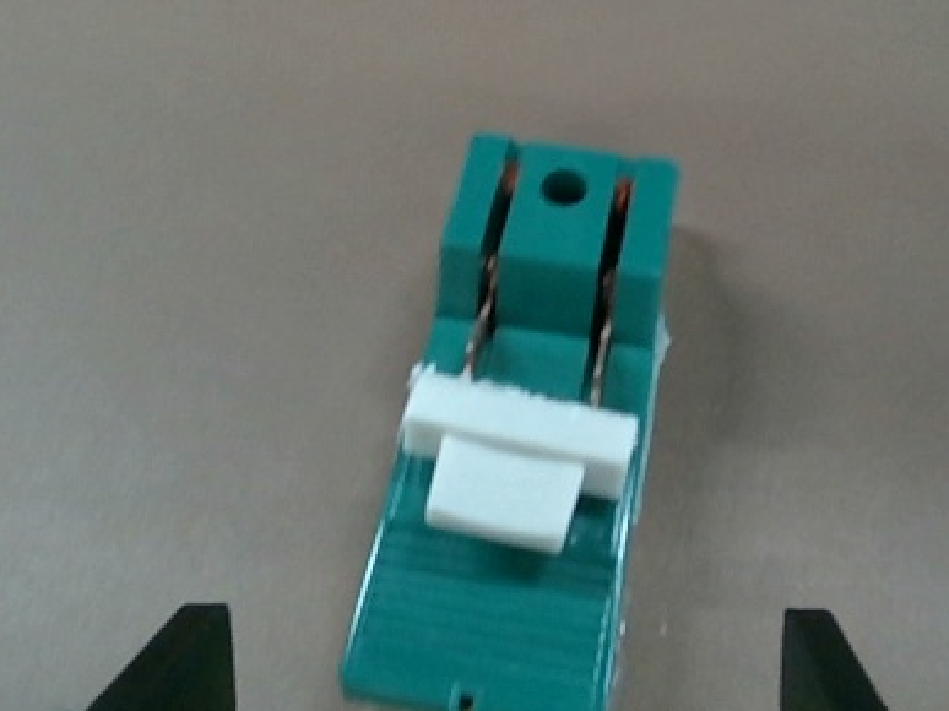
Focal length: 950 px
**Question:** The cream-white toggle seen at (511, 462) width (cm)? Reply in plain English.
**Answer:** 1.5 centimeters, roughly.

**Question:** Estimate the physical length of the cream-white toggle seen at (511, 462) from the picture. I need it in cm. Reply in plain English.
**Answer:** 2.2 centimeters, roughly.

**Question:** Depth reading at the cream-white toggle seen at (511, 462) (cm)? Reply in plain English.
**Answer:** 15.2 centimeters from the camera.

